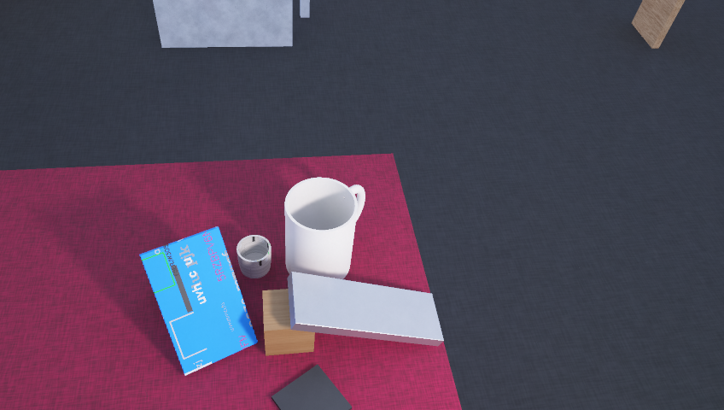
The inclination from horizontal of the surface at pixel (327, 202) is 90°.
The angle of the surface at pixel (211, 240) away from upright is 42°.
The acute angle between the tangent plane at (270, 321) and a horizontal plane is 0°.
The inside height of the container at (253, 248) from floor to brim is 1.2 inches.
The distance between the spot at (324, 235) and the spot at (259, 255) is 5.0 inches.
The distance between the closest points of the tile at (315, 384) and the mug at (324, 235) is 3.8 inches.
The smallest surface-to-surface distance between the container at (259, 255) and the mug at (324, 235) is 0.7 inches.
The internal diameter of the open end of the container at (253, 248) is 1.4 inches.
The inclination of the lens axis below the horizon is 49°.
